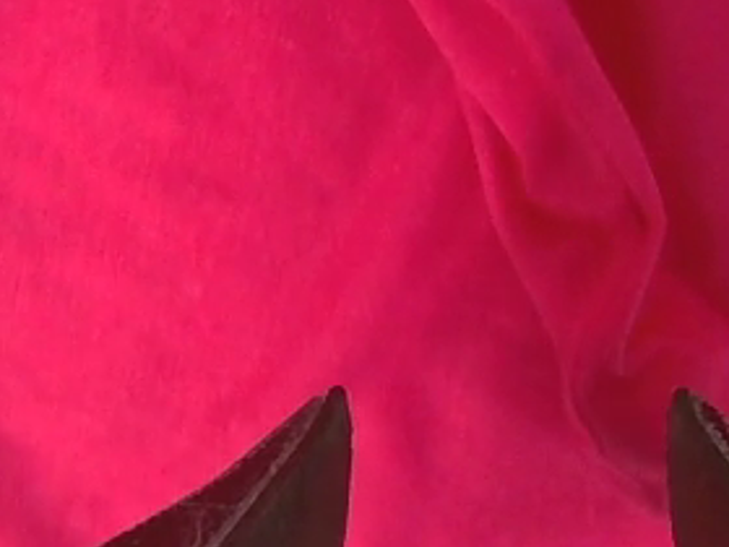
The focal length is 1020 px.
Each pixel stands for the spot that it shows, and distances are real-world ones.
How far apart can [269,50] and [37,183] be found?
1.81 inches

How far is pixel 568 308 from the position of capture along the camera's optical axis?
170 mm

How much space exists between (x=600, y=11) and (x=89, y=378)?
4.33 inches

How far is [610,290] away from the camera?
0.17 metres

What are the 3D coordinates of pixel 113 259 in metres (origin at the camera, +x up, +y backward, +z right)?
(0.002, -0.182, -0.042)

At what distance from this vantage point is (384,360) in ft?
0.60

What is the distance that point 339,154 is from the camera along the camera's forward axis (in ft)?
0.56

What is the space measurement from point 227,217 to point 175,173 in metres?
0.01

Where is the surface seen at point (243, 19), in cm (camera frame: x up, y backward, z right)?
(4.0, -16.4, -1.8)

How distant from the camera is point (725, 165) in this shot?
16.0 centimetres

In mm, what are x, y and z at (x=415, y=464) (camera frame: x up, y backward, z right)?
(-35, -189, 10)

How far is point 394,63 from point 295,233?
34 millimetres

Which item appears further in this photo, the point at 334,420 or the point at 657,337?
the point at 657,337

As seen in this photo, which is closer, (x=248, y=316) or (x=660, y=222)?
(x=660, y=222)

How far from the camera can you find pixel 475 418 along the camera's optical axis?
0.18 metres

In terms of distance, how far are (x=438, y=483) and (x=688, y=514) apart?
0.238 feet

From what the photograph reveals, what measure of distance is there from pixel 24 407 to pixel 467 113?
0.10 metres

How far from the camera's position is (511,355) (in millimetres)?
178

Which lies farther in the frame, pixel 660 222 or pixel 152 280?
pixel 152 280

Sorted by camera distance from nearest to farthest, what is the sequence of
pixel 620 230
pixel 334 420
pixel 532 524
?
pixel 334 420 < pixel 620 230 < pixel 532 524

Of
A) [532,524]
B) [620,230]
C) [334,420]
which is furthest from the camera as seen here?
[532,524]

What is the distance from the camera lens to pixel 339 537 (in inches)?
5.42

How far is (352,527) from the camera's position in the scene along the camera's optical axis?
196mm
